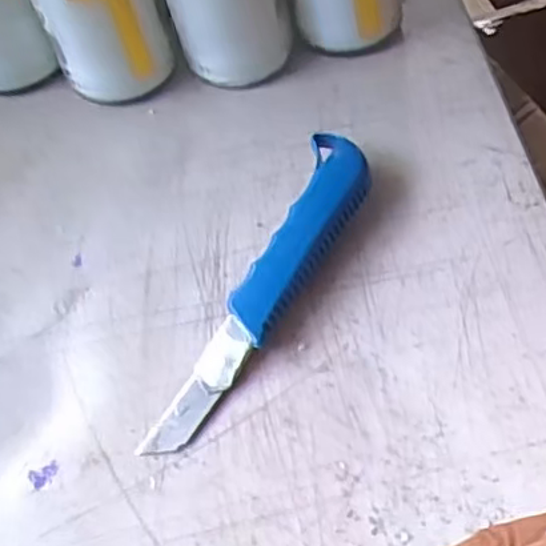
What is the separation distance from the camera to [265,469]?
320mm

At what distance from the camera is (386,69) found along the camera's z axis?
0.47 metres

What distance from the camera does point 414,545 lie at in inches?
11.32

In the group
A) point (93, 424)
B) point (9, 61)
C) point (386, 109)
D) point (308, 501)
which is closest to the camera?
point (308, 501)

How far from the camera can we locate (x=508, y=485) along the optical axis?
0.959 feet

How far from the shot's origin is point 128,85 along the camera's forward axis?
0.48 m

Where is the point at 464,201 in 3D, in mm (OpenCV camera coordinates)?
(97, -36, 389)

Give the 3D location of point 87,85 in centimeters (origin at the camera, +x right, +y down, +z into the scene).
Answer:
(-10.6, -11.0, 48.4)

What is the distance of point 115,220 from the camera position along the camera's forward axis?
431mm

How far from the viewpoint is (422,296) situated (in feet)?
1.17

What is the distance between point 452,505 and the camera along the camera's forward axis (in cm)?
29.3

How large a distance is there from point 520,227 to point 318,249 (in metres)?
0.10

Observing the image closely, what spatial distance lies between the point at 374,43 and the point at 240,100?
0.292 feet

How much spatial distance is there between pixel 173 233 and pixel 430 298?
13.9 cm

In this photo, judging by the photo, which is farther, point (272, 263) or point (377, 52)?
point (377, 52)

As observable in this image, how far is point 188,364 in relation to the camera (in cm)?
36.0

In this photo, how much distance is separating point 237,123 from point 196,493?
0.23m

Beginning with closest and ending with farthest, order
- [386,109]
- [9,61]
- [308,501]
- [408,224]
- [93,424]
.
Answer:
[308,501] < [93,424] < [408,224] < [386,109] < [9,61]

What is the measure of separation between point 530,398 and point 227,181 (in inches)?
8.13

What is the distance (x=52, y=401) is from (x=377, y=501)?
0.15 metres

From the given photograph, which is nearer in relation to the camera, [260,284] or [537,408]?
[537,408]

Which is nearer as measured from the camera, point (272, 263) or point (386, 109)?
point (272, 263)

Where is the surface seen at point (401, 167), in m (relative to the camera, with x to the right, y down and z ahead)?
(0.069, -0.057, 0.414)
